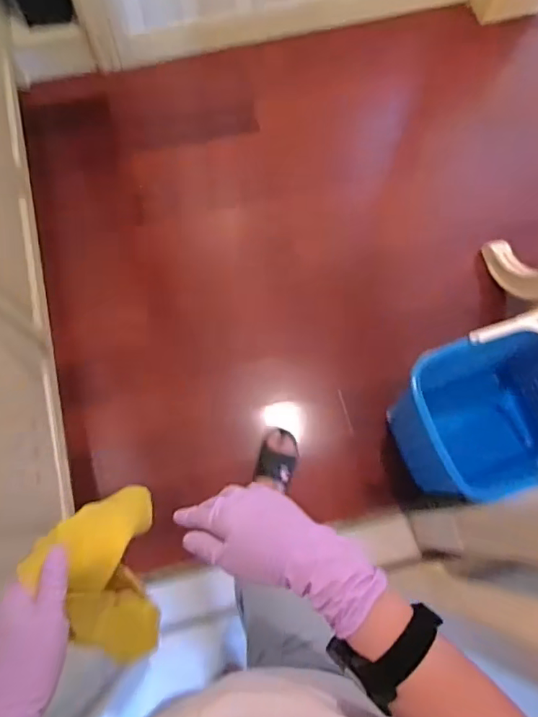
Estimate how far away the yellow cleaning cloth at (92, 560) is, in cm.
49.9
